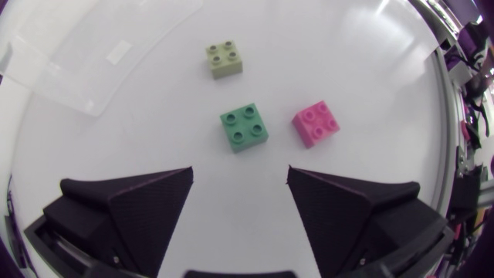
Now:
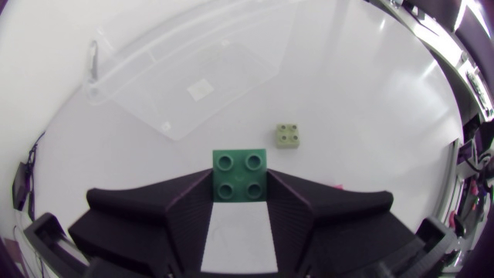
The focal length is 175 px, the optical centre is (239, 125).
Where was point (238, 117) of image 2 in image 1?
[160, 61]
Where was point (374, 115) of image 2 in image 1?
[335, 23]
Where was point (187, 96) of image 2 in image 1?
[106, 64]
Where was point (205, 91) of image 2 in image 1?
[123, 50]
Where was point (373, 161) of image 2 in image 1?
[352, 70]
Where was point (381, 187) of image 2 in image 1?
[375, 100]
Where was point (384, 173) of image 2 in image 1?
[372, 83]
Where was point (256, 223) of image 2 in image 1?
[212, 191]
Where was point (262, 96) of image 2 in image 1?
[186, 30]
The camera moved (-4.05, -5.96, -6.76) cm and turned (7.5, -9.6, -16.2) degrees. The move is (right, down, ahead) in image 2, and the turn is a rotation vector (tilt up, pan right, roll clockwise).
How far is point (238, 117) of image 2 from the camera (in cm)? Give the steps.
Same point in image 1: (160, 61)
Lens distortion: too large to triangulate
Depth ≈ 27.8 cm
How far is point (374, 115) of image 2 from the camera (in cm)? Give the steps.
Same point in image 1: (335, 23)
Lens distortion: too large to triangulate
Depth ≈ 25.8 cm
